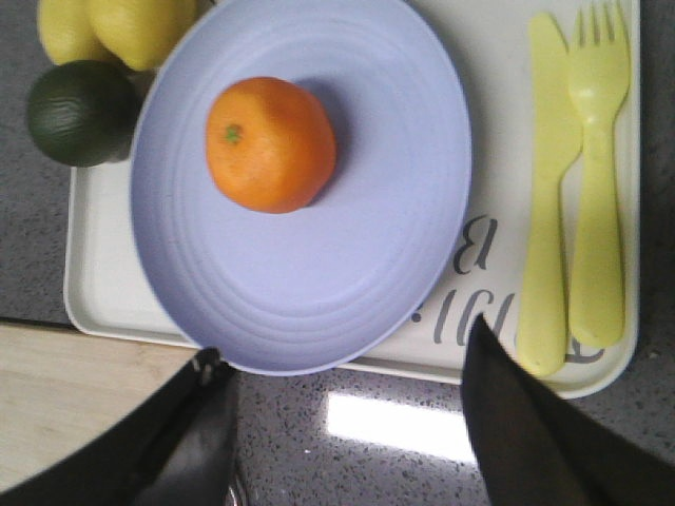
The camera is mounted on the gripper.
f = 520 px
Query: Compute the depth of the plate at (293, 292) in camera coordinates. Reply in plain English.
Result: Roughly 31.2 cm from the viewpoint.
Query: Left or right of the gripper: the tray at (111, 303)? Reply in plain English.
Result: I'm going with left.
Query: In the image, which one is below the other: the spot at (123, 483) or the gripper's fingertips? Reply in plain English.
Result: In the image, the spot at (123, 483) is below the gripper's fingertips.
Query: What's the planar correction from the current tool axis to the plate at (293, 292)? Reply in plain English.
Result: It's 2.9 cm left and 6.8 cm down in the gripper's frame.
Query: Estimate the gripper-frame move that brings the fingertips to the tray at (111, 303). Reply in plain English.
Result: The TCP reaches the tray at (111, 303) after a tool-frame translation of 16.8 cm left, 10.6 cm down and 24.4 cm forward.
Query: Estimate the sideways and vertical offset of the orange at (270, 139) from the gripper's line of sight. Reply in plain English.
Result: Roughly 3.5 cm left and 2.9 cm up.
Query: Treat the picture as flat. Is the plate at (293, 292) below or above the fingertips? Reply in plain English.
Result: In the picture, the plate at (293, 292) is above the fingertips.
